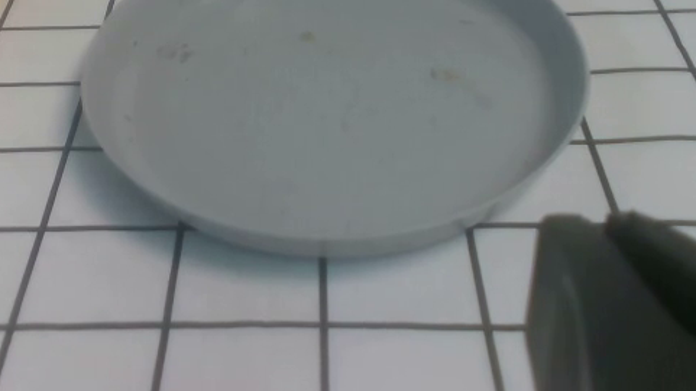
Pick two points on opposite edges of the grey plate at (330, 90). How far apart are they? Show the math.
Actual size ≈ 18.2 cm
Edge pixels: (83, 92), (585, 92)
Size in pixels = 585 − 83 = 502 px
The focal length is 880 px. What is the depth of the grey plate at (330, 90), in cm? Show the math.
Distance from the camera = focal length × actual size ÷ size in pixels = 880 × 18.2 ÷ 502 = 31.9 cm
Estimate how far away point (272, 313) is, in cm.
27.0
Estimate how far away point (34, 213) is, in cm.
30.8
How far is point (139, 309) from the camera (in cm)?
27.4
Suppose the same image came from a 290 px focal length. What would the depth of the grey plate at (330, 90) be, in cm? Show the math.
Distance from the camera = focal length × actual size ÷ size in pixels = 290 × 18.2 ÷ 502 = 10.5 cm
